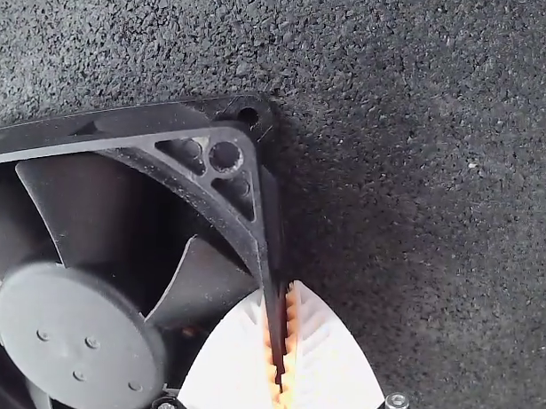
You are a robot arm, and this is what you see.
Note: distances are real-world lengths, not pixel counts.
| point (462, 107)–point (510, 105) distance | 1 cm |
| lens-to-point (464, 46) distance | 9 cm |
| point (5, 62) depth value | 11 cm |
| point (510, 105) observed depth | 9 cm |
